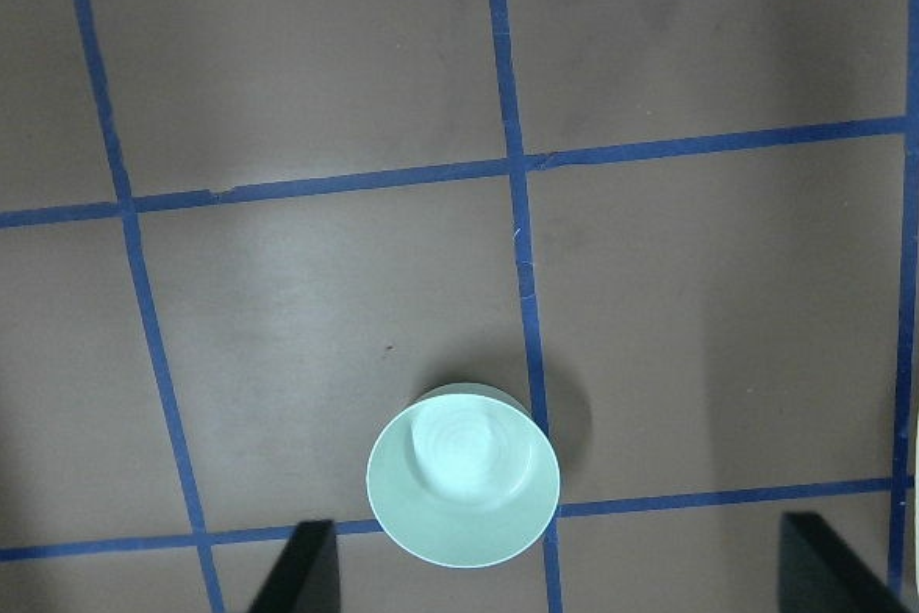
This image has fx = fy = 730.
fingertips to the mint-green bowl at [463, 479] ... 344 millimeters
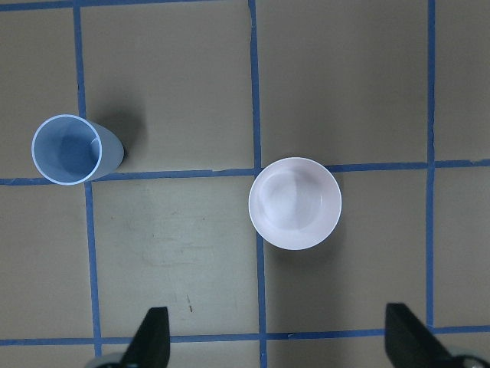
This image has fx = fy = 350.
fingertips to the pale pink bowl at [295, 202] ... 341 millimeters
